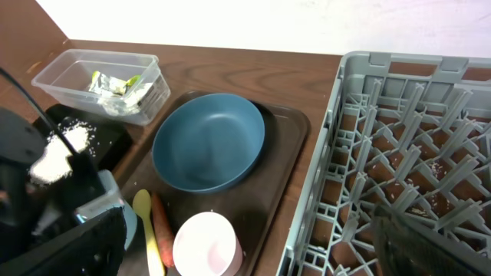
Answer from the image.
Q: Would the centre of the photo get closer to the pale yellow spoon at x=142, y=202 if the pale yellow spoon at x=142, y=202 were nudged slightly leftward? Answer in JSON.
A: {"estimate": "no"}
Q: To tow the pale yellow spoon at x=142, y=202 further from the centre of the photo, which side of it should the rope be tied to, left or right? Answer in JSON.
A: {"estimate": "left"}
